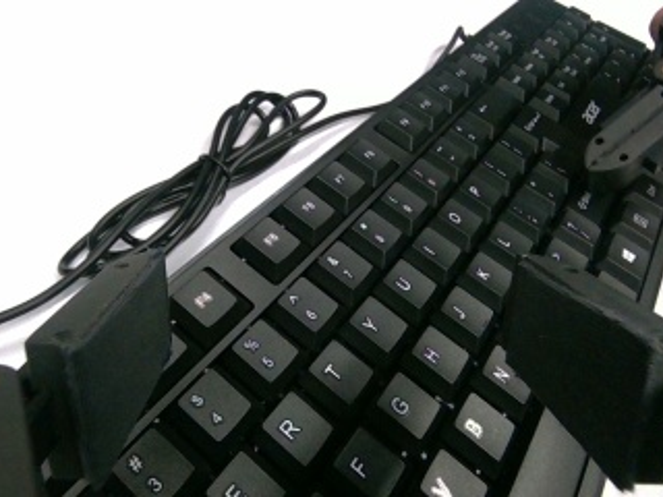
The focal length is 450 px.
| the point at 322,348 camera distance | 0.129 metres |
| the point at 270,228 camera distance | 0.142 metres |
| the point at 606,264–the point at 270,228 distance | 0.124 metres |
| point-to-point distance the point at 162,189–the point at 591,429 | 0.141 metres |
| the point at 591,429 camera distance | 0.075 metres |
| the point at 400,197 → the point at 423,404 length | 0.074 metres |
